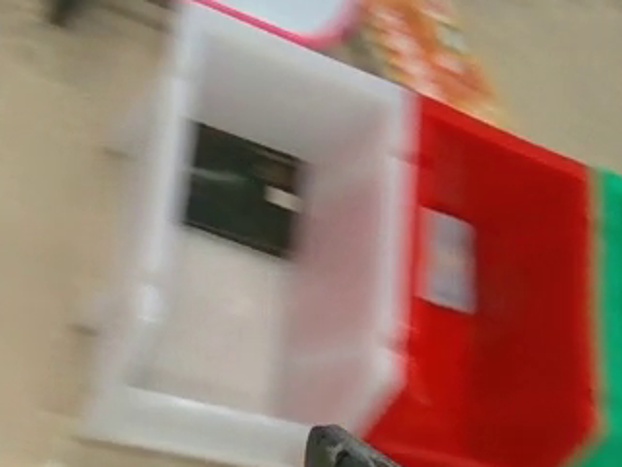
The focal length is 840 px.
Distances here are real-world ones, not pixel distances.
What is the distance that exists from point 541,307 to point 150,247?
239mm

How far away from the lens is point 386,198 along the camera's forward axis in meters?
0.395

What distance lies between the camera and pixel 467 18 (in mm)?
579

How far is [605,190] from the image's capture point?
473 millimetres

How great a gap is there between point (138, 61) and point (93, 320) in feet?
0.458

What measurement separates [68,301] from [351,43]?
0.239 metres

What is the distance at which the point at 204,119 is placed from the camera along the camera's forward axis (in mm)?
422

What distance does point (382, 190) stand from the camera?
1.307 ft

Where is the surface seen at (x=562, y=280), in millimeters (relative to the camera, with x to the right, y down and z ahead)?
(126, 25, 464)

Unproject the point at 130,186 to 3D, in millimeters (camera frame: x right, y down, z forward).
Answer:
(-89, -23, 402)

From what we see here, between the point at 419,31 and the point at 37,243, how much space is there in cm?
27.8

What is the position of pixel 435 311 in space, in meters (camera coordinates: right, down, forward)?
(0.066, 0.044, 0.487)

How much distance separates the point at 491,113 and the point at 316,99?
0.584ft

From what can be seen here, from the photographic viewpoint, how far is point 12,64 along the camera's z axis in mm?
385

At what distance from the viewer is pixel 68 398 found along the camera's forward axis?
0.354 meters

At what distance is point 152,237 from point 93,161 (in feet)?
0.325

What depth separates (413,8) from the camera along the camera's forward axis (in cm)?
53.7

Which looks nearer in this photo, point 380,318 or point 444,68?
point 380,318

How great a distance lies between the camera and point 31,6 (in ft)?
1.312
